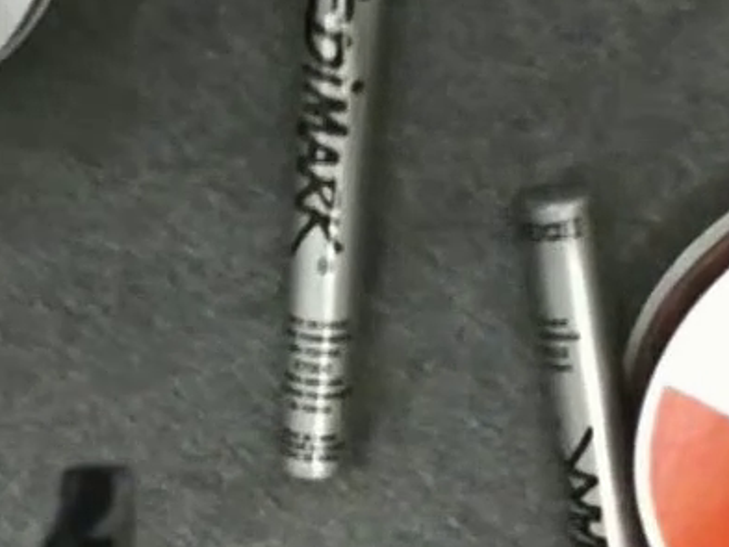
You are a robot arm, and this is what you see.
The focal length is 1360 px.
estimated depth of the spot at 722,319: 255 mm
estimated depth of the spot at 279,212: 274 mm
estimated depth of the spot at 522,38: 266 mm
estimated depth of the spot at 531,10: 265 mm
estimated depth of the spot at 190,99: 268 mm
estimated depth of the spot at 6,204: 273 mm
